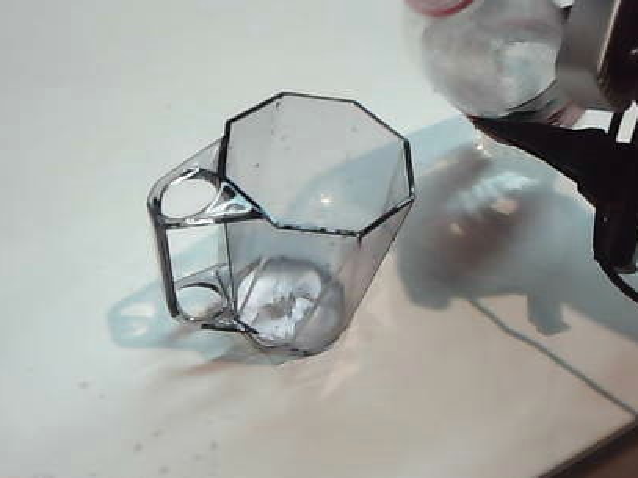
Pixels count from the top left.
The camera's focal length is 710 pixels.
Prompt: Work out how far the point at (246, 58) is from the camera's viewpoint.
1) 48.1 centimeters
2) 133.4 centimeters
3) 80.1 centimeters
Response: 1

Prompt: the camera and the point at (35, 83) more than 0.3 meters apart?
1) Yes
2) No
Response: 1

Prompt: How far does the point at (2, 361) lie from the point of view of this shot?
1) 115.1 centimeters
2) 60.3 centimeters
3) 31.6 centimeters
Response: 3

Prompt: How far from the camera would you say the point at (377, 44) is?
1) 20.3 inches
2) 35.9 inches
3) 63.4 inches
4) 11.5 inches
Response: 1

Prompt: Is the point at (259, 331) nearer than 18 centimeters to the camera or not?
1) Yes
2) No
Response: 2

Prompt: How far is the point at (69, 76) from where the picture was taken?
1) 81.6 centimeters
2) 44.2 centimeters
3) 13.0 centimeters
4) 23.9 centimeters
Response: 2

